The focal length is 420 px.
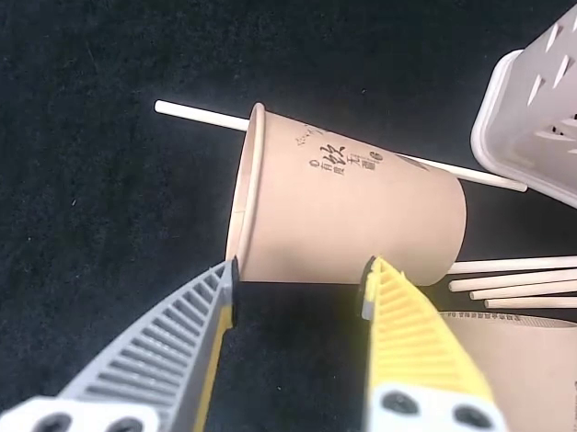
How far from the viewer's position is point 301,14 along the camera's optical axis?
0.769 feet

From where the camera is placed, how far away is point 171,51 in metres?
0.227

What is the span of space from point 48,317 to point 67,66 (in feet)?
0.432

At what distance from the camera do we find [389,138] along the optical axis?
224 mm

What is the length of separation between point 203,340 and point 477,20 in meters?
0.235

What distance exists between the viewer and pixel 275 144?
0.475ft

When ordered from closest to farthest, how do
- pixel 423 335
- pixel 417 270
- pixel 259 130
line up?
pixel 423 335 → pixel 259 130 → pixel 417 270

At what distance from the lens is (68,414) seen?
0.224 ft

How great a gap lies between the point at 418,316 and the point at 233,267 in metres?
0.061

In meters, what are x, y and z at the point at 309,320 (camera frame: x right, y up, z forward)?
(0.010, -0.052, 0.208)

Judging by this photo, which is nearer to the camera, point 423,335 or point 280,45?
point 423,335

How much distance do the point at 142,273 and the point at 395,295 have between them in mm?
138

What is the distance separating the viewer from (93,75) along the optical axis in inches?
8.77

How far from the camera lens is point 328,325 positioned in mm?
208

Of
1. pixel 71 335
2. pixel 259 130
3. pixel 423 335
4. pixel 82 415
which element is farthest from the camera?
pixel 71 335

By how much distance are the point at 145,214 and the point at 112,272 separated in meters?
0.033

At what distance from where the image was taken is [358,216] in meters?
0.152

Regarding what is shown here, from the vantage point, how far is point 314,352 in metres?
0.206

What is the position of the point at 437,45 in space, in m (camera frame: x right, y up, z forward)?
(0.083, 0.095, 0.234)

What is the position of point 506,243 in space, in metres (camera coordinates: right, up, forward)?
(0.111, -0.014, 0.218)

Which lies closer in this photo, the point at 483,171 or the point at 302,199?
the point at 302,199

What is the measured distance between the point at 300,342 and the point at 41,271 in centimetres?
13.3

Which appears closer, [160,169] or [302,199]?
[302,199]
